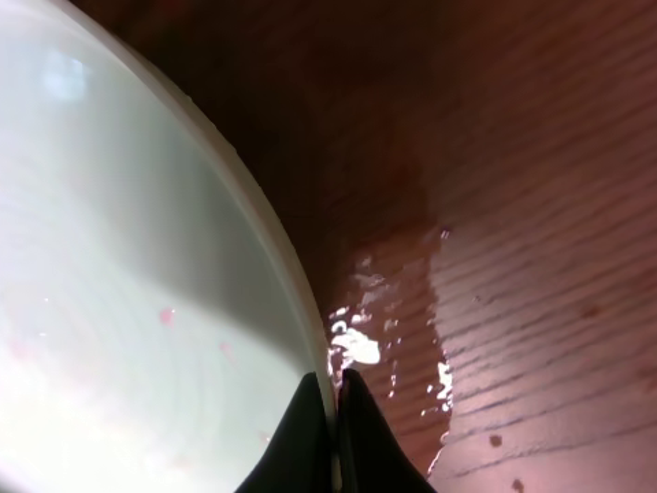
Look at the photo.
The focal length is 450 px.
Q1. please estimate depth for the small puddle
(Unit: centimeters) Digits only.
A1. 13.5

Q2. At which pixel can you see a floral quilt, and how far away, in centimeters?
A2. Not found.

